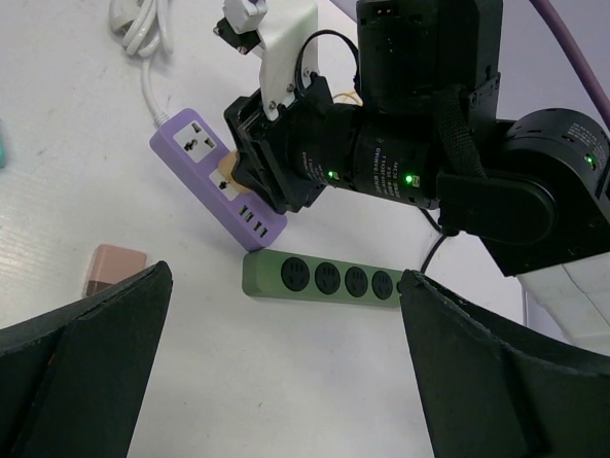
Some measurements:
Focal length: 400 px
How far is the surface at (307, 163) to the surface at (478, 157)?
117mm
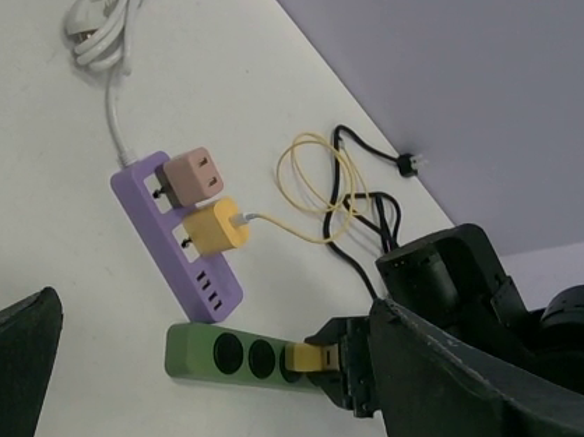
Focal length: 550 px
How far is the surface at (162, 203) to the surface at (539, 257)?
838mm
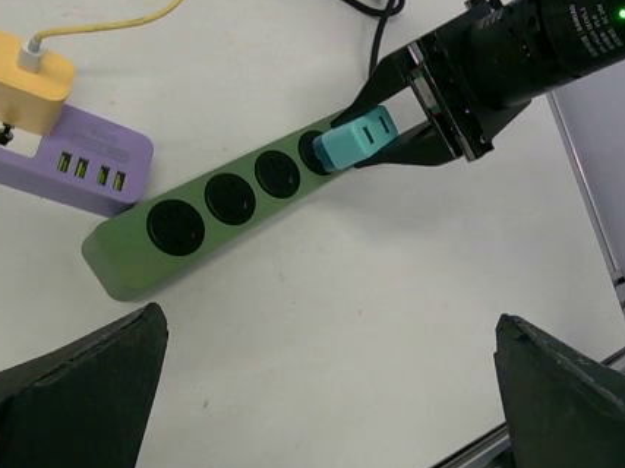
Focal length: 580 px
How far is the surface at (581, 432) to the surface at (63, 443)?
87mm
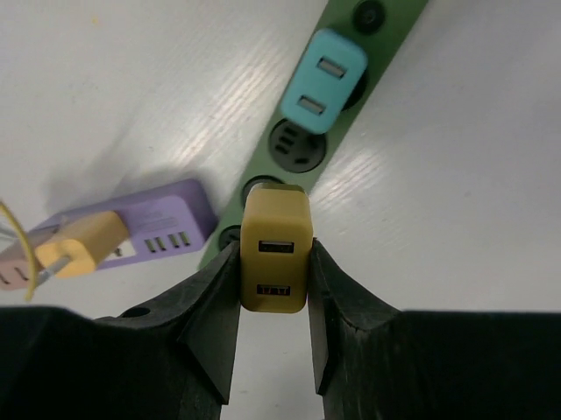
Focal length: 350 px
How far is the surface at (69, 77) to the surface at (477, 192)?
305mm
